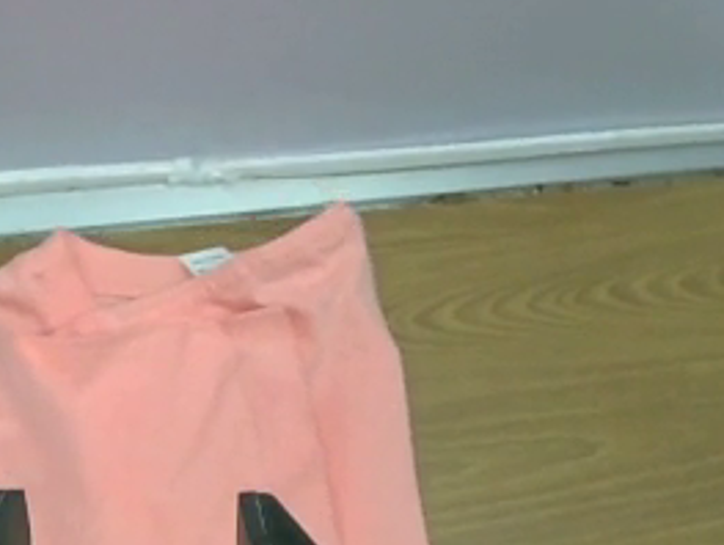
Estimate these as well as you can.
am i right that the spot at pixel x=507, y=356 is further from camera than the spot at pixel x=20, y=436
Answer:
Yes.
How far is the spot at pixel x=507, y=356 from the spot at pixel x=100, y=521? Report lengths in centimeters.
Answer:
Roughly 21.8 centimeters.
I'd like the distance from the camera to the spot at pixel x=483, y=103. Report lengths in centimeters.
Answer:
Roughly 57.7 centimeters.
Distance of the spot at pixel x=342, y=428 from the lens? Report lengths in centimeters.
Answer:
Roughly 48.1 centimeters.
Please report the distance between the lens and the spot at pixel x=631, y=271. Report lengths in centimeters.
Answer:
Roughly 58.8 centimeters.
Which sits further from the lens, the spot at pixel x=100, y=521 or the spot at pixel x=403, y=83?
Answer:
The spot at pixel x=403, y=83.
